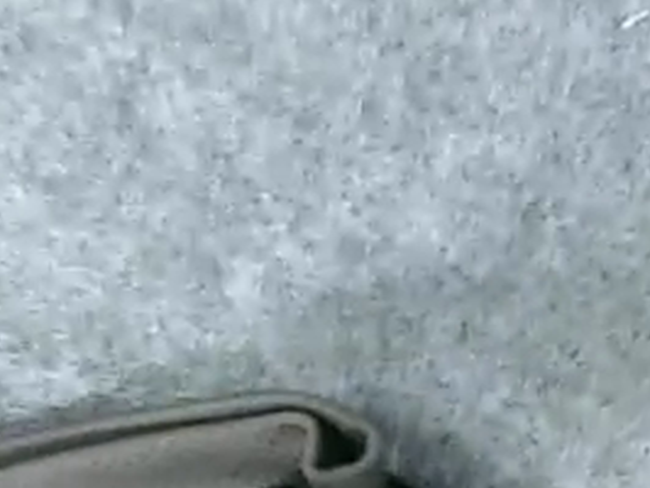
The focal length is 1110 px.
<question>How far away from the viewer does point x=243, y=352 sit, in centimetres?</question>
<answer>That's 13.7 cm.</answer>
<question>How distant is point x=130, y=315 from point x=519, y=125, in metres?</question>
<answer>roughly 0.052 m</answer>
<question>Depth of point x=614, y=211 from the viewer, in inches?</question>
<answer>Depth: 4.9 in.</answer>
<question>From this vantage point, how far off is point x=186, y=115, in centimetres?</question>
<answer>It's about 12.9 cm away.</answer>
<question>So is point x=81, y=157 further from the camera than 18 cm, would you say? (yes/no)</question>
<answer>No</answer>
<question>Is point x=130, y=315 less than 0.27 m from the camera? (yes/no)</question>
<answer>Yes</answer>
